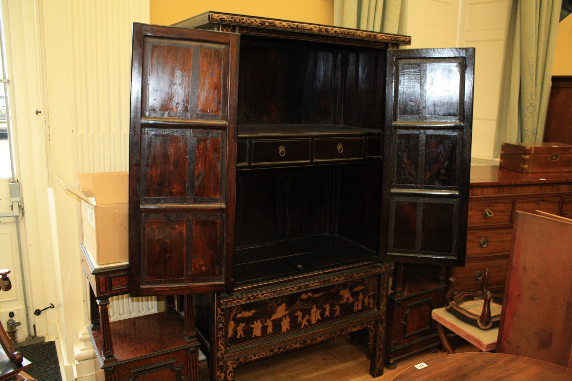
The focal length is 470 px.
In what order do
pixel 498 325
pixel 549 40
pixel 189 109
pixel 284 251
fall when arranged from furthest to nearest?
pixel 549 40 → pixel 284 251 → pixel 498 325 → pixel 189 109

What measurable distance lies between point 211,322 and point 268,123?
1.20 metres

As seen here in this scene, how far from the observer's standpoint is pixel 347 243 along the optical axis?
118 inches

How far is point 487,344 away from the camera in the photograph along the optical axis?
2.20 m

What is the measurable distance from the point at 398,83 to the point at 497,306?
1336mm

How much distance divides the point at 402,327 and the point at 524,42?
236cm

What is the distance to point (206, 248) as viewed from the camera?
2047 mm

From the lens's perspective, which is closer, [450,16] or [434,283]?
[434,283]

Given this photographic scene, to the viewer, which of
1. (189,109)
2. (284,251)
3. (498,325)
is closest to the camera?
(189,109)

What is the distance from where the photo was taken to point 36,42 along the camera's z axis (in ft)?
8.29

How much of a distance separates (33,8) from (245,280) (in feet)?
6.01

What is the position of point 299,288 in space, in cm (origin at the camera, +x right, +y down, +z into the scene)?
(7, 50, 241)

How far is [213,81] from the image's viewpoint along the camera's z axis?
195 cm

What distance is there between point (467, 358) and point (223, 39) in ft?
4.91

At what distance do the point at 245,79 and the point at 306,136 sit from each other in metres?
0.58

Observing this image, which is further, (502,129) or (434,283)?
(502,129)

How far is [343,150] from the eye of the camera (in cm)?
250

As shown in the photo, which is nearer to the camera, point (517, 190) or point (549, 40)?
point (517, 190)

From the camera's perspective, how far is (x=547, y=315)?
1.72 meters

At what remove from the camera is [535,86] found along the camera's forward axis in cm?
362

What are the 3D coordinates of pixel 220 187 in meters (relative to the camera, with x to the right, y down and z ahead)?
(-0.28, -0.01, 2.02)

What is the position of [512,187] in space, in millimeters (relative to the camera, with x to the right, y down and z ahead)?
(1420, -21, 2945)

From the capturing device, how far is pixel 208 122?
1947 mm
